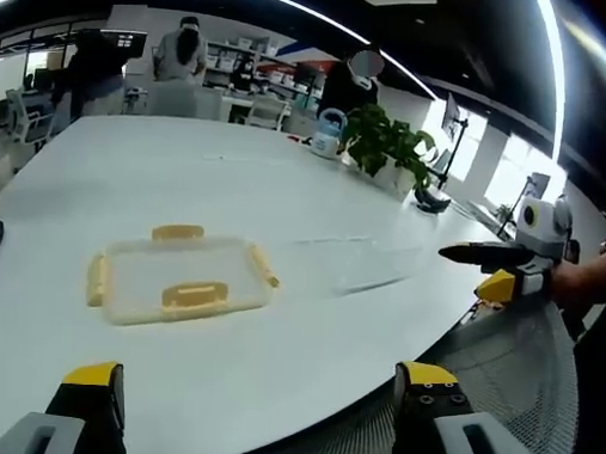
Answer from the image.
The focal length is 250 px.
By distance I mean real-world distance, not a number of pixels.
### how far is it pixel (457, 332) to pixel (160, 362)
40.7 centimeters

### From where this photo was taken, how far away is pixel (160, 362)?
15.3 centimeters

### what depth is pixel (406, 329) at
29.3 centimeters

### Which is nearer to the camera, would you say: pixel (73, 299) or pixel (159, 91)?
pixel (73, 299)

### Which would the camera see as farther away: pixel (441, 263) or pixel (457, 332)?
pixel (441, 263)

